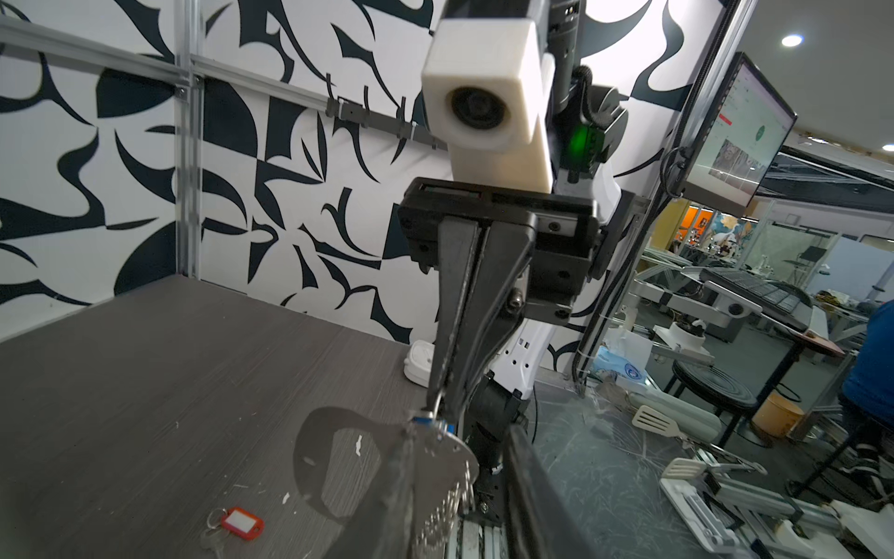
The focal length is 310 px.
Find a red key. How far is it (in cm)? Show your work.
Pixel: (242, 523)
Endpoints: (224, 515), (260, 533)
Span in the image = √((260 - 224)² + (533 - 515)²) = 40 px
True span ≈ 4.7 cm
Depth = focal length × true span / span in the image = 310 × 4.7 / 40 = 36.4 cm
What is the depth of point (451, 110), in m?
0.102
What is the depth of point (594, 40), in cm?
61.3
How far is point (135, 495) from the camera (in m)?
0.352
